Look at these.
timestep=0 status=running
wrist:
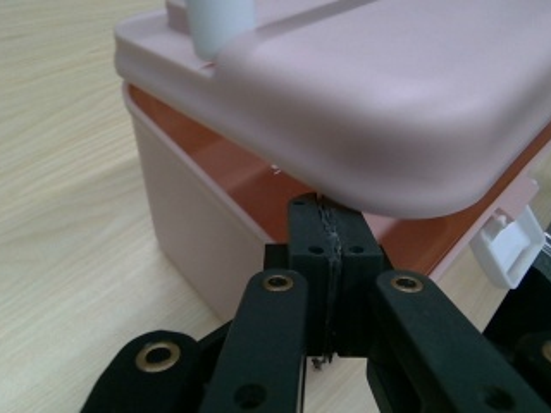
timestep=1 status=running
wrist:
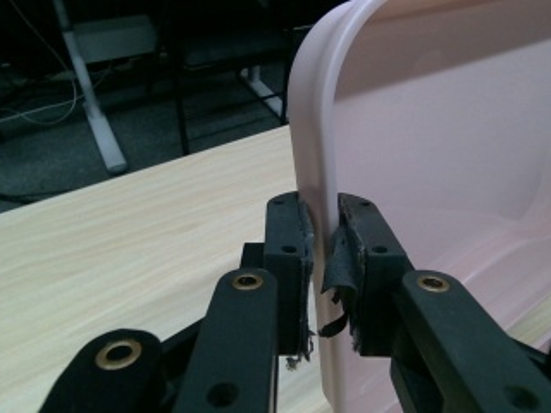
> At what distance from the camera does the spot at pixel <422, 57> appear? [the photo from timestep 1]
0.139m
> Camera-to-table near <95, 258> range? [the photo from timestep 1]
0.362m
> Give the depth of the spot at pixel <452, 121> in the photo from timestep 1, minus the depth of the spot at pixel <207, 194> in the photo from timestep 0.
0.021m
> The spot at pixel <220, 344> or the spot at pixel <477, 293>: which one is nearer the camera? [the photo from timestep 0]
the spot at pixel <220, 344>
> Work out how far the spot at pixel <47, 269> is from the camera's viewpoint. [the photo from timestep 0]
0.241m
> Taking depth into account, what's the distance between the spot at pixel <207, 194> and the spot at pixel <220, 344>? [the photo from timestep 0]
0.079m
